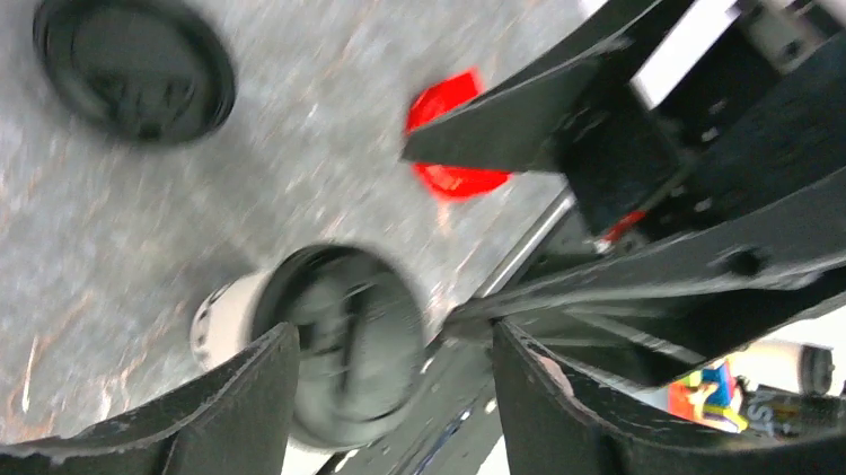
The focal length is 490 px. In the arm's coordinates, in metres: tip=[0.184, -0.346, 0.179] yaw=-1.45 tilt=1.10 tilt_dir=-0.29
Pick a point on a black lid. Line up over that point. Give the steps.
Black lid: at (138, 64)
Spot straight below the gripper: (320, 329)
Offset right in the image ≈ -0.047 m
Offset up in the image ≈ 0.137 m
Image right, in the arm's axes = (cos(yaw), sin(yaw)) = (cos(-1.45), sin(-1.45)) = (0.121, -0.993)
Image up, in the arm's axes = (-sin(yaw), cos(yaw)) = (0.993, 0.121)
Move = offset right × image right + offset up × image up = -0.047 × (0.121, -0.993) + 0.137 × (0.993, 0.121) = (0.130, 0.063) m
Target = tip + move = (0.184, -0.346) + (0.130, 0.063) = (0.314, -0.283) m
Length of the move = √(0.130² + 0.063²) = 0.144 m
Lined up to begin with (within 0.02 m)? 0.144 ≥ 0.02, so no
